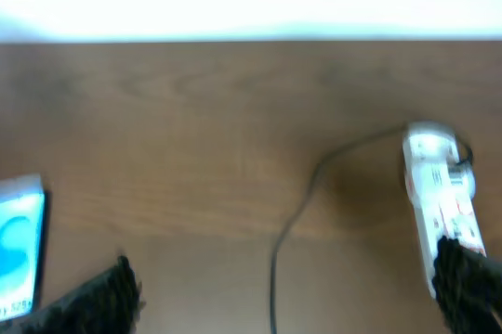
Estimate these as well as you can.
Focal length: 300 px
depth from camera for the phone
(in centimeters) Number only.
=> 37.4
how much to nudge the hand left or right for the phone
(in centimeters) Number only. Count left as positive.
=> +33.0
